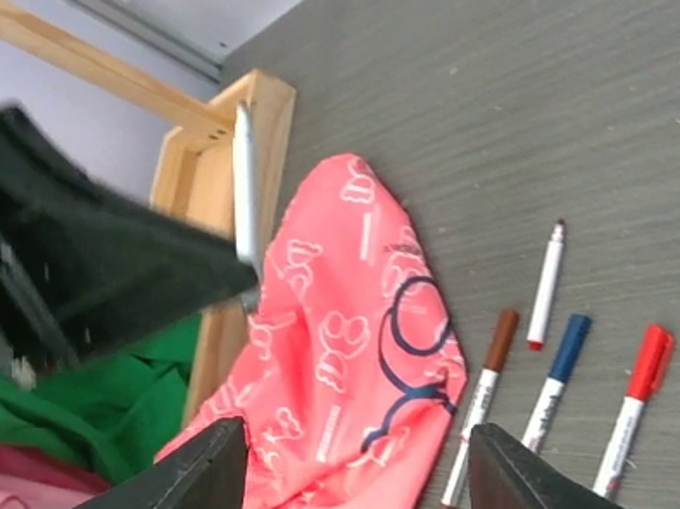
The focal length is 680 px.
[request] Should the hand be moved left or right to match up with the white pen at [553, 259]?
[reply] Right
[request] Should the hand be moved left or right to match up with the red cap at [653, 361]?
[reply] Right
[request] how far do the fingers have to go forward to get to the white pen at [553, 259]
Measure in inches.
[reply] Approximately 9.5 inches
